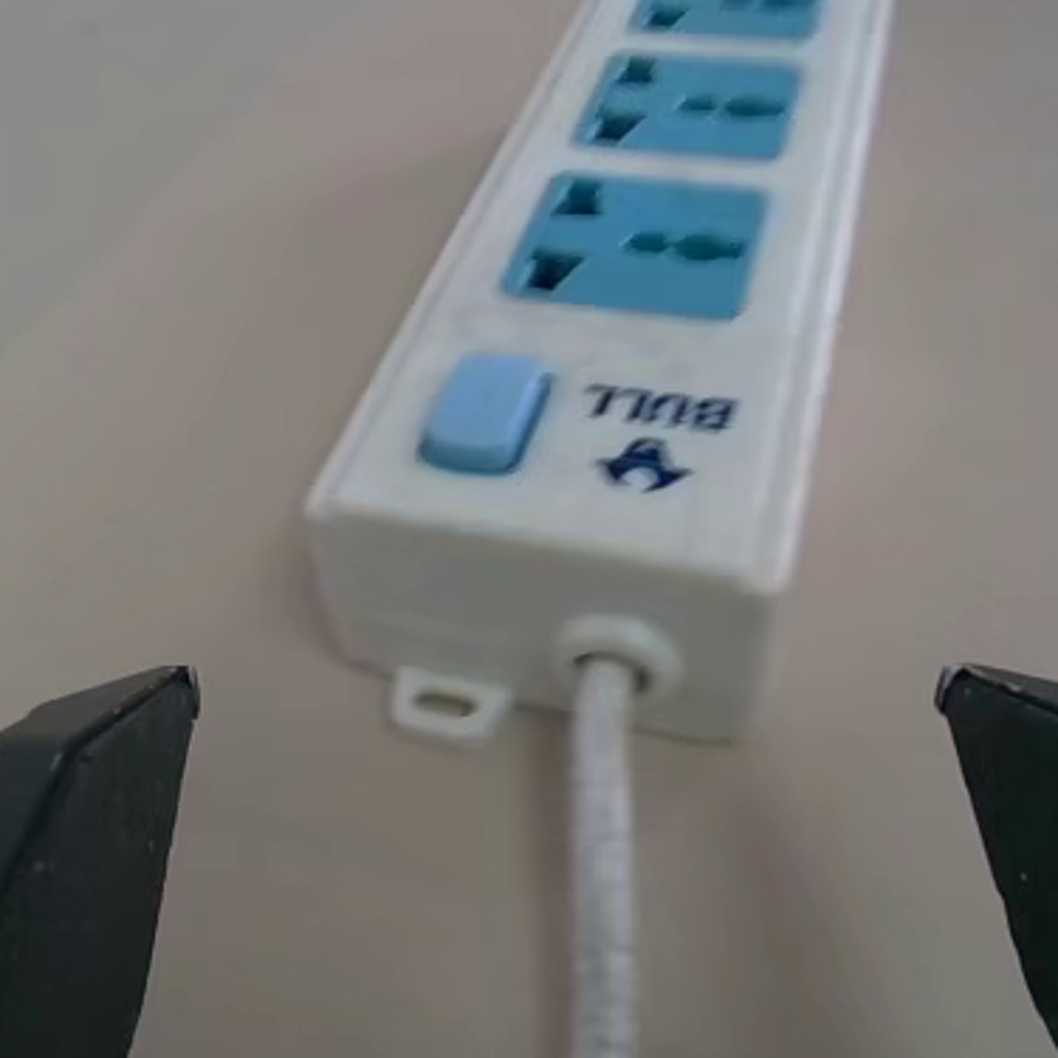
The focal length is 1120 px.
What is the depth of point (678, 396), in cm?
13.0
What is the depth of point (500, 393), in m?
0.13
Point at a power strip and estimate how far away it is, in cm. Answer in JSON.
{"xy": [562, 478], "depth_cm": 12.5}
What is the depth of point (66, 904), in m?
0.07
